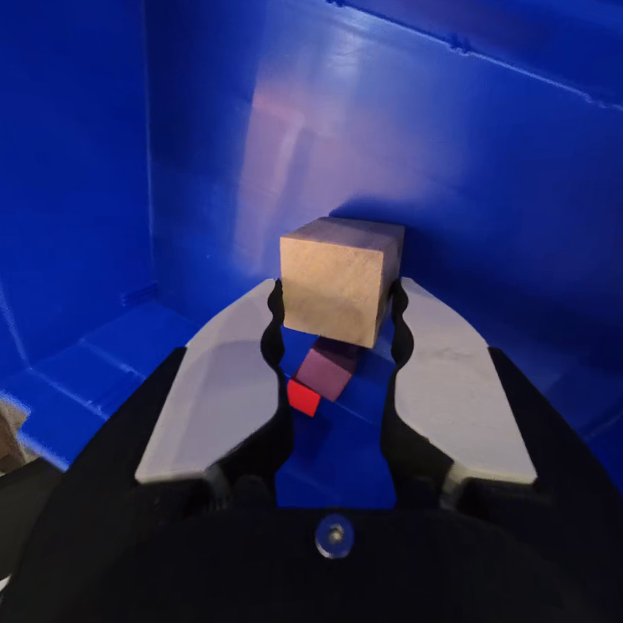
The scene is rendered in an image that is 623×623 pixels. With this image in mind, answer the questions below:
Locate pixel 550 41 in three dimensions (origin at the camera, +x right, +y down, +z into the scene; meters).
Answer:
(0.060, -0.068, 0.077)

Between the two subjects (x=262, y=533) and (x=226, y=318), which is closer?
(x=262, y=533)

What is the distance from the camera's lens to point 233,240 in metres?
0.186

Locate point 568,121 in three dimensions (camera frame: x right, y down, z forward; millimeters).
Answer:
(85, -62, 100)

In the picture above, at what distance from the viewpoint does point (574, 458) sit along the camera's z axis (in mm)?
59

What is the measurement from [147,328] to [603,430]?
257 millimetres

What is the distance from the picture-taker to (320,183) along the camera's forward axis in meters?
0.148

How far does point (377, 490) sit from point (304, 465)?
0.139ft

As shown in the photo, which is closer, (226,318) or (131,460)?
(131,460)

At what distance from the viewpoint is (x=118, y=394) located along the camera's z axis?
18.5cm

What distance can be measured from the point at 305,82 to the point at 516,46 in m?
0.076

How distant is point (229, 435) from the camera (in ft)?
0.227

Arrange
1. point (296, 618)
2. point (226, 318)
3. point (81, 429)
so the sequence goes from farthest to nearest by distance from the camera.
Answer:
point (81, 429), point (226, 318), point (296, 618)

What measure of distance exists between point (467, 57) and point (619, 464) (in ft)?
0.556

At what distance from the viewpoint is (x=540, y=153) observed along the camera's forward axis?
0.351 ft

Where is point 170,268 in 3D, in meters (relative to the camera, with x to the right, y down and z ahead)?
(-0.091, -0.028, 0.220)

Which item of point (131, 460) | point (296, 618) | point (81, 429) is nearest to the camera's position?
point (296, 618)

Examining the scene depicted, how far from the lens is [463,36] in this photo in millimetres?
97

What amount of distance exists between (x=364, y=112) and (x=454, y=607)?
0.145 metres

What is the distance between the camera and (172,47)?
14.9cm

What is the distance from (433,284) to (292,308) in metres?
0.067

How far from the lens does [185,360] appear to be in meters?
0.089
